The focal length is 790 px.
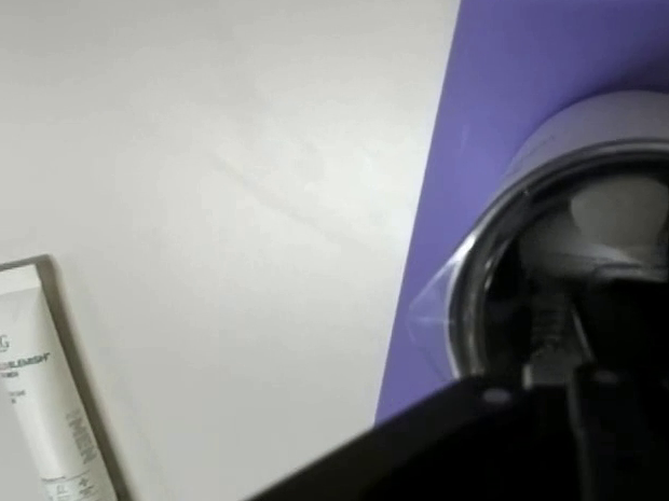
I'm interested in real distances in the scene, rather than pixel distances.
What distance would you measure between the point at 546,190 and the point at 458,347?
0.039m

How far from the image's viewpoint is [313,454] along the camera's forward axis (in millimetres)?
316

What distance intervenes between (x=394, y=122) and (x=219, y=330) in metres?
0.107

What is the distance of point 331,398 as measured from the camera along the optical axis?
12.02 inches

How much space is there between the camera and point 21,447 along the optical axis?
360 mm

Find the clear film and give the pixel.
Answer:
(429,323)

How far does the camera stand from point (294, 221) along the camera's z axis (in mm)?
288

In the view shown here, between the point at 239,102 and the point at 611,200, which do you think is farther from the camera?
the point at 239,102

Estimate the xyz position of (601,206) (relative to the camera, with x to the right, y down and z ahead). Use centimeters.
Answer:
(5.6, -0.9, 16.1)

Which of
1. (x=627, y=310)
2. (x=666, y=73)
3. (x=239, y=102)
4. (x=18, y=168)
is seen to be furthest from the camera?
(x=18, y=168)

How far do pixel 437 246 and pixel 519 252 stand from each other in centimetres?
10.3

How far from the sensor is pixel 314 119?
27.3cm

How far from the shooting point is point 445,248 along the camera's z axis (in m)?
0.273

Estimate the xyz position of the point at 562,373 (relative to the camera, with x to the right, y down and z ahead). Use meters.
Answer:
(0.050, 0.027, 0.167)

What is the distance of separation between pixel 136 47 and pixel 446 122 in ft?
0.360

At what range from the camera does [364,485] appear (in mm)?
100

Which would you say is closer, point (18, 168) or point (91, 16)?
point (91, 16)

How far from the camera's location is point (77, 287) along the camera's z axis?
32.5 centimetres
